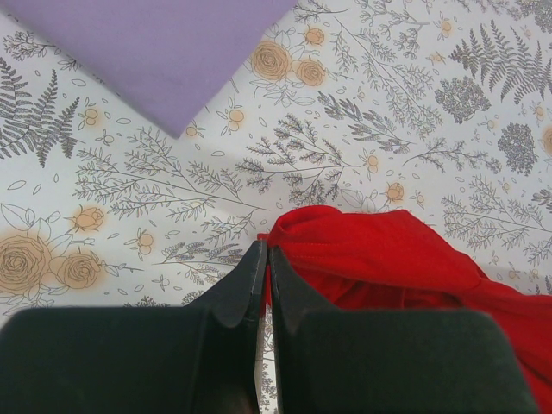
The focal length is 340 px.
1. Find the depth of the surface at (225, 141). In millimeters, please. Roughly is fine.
293 millimetres.
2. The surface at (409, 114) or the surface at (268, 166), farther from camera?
The surface at (409, 114).
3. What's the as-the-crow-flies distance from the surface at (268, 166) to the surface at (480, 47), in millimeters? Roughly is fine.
301 millimetres.
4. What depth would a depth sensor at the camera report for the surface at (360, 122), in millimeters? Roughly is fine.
332 millimetres.
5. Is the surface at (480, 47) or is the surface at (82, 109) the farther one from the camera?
The surface at (480, 47).
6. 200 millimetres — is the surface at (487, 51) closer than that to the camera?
No.
